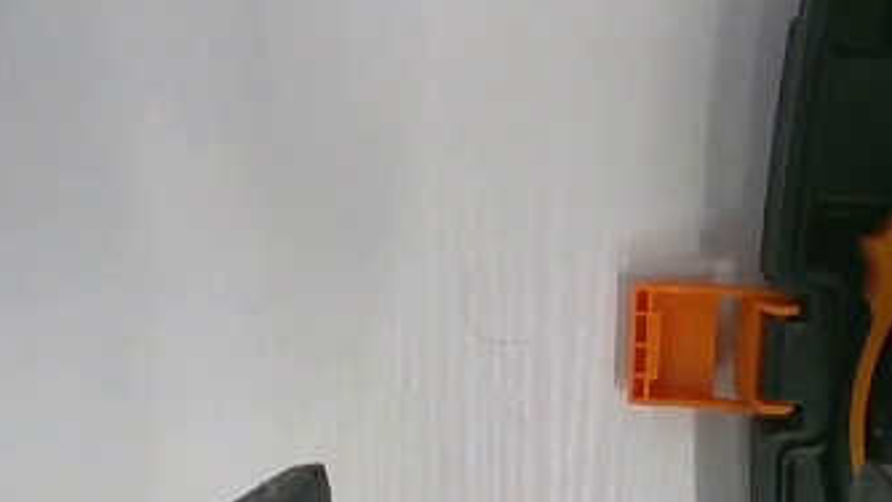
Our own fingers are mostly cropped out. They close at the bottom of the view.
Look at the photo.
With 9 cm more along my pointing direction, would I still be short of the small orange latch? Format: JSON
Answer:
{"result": true}
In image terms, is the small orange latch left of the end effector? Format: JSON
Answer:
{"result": false}
